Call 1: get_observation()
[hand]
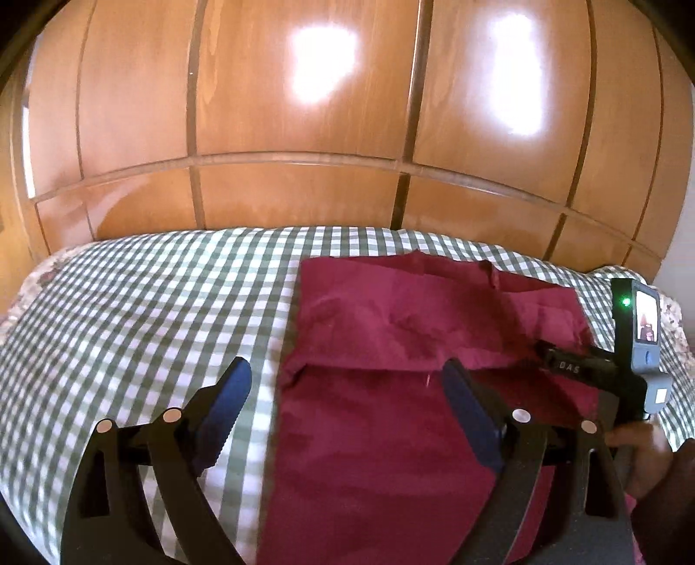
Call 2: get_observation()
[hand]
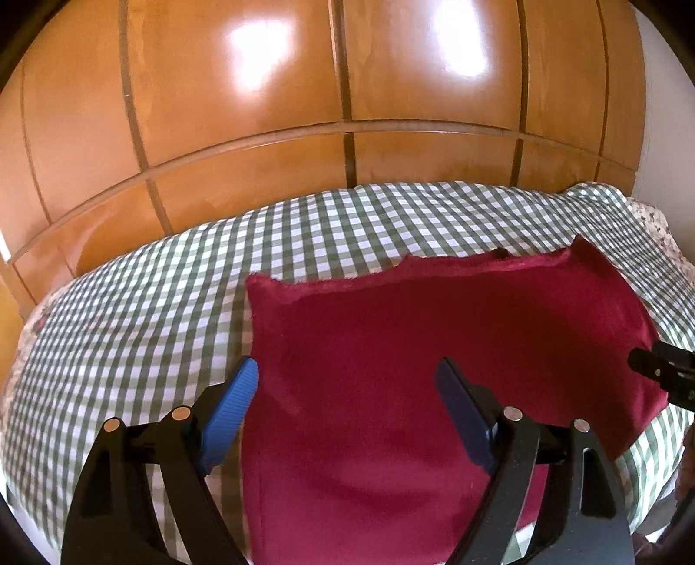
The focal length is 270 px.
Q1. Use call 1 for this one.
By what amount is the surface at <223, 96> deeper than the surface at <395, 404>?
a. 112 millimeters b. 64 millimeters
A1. a. 112 millimeters

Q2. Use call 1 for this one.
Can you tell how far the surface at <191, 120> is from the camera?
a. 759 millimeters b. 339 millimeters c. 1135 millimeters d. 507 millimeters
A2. b. 339 millimeters

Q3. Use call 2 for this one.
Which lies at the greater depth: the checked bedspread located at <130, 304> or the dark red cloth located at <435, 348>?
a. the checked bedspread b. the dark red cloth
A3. a. the checked bedspread

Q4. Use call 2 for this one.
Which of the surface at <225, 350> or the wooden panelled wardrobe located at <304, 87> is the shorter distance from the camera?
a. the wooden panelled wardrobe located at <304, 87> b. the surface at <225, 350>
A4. b. the surface at <225, 350>

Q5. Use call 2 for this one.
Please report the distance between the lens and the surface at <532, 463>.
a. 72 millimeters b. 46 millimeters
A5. b. 46 millimeters

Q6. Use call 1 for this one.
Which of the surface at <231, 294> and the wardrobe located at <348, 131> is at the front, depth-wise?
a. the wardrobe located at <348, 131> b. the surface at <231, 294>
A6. b. the surface at <231, 294>

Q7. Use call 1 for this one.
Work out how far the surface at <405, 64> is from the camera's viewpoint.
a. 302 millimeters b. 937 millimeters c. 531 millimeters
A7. a. 302 millimeters

